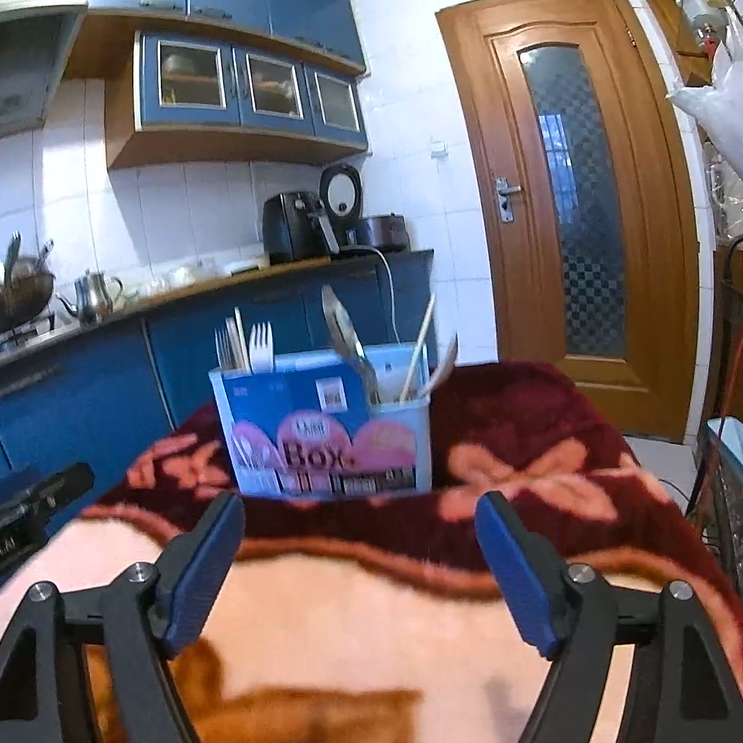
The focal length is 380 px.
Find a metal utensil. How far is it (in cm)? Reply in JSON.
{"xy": [444, 367], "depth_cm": 29.7}
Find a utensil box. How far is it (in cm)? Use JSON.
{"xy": [303, 432], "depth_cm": 30.5}
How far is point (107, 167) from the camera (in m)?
0.90
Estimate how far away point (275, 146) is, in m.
1.23
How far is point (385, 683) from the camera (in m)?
0.15
